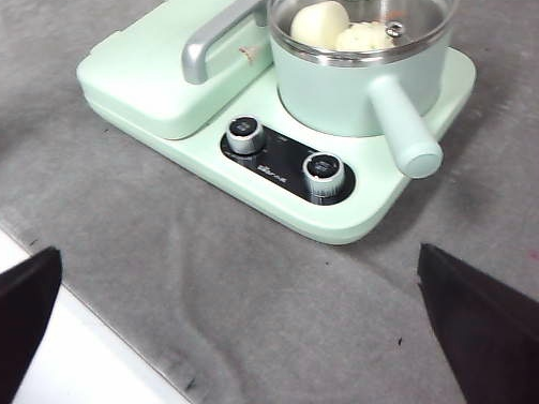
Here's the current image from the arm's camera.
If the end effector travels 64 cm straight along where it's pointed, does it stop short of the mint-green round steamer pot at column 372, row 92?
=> No
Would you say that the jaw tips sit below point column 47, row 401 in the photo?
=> No
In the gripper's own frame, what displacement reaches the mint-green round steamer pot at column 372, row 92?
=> 10.5 cm right; 2.8 cm down; 26.8 cm forward
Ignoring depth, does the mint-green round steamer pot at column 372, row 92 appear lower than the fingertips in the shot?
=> No
